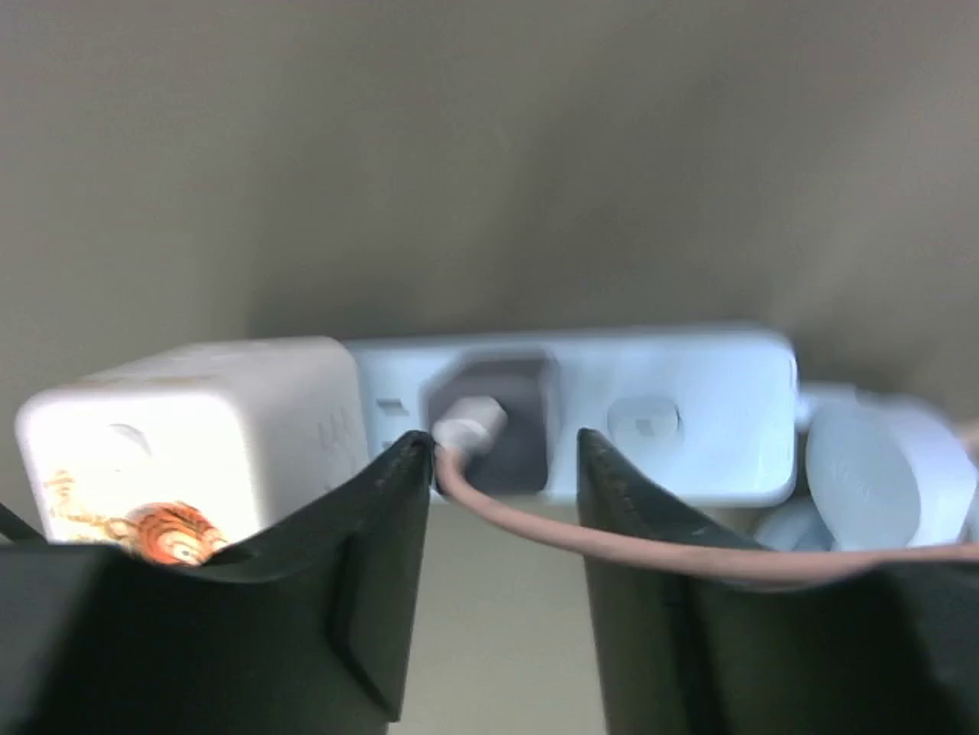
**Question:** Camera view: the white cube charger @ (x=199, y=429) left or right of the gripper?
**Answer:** Left

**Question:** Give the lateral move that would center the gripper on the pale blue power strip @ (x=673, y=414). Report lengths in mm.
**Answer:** Right: 45 millimeters

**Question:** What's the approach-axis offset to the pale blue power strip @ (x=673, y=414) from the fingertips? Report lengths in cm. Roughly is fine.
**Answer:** 1 centimeter

